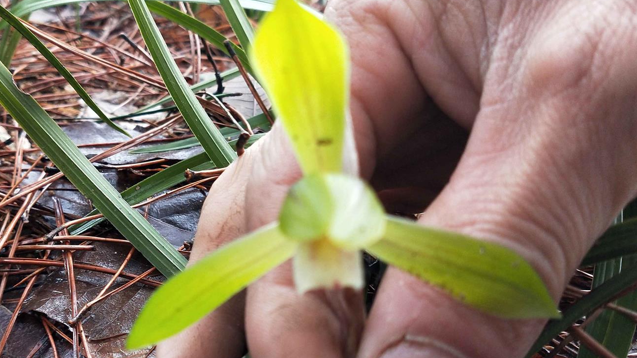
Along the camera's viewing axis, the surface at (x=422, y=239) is 103 mm out.
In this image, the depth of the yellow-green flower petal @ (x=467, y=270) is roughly 104 mm.
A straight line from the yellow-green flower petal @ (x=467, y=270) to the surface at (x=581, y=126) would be 33 mm long.
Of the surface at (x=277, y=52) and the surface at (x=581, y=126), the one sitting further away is the surface at (x=581, y=126).
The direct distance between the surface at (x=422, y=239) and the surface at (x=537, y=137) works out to 31 mm.
